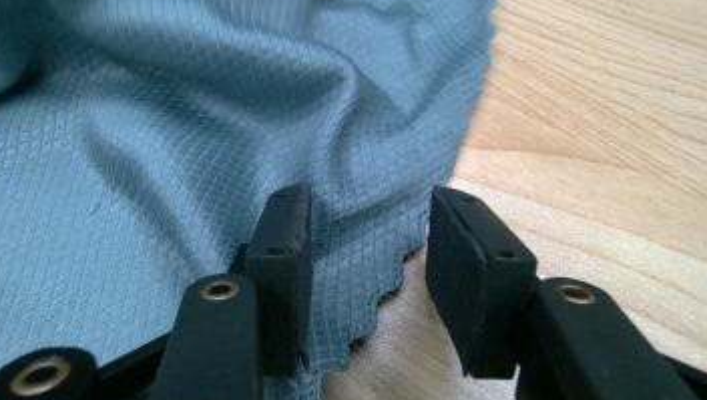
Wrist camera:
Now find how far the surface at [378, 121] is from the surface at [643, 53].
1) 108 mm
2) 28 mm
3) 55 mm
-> 1) 108 mm
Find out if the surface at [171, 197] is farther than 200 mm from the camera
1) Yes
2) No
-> 2) No
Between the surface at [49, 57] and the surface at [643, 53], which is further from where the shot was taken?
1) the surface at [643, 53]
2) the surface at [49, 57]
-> 1) the surface at [643, 53]
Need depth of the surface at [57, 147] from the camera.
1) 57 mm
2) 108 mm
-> 2) 108 mm
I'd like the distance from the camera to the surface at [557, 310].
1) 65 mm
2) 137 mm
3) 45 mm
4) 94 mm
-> 1) 65 mm
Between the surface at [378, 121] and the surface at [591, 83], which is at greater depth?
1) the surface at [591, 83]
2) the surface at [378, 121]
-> 1) the surface at [591, 83]
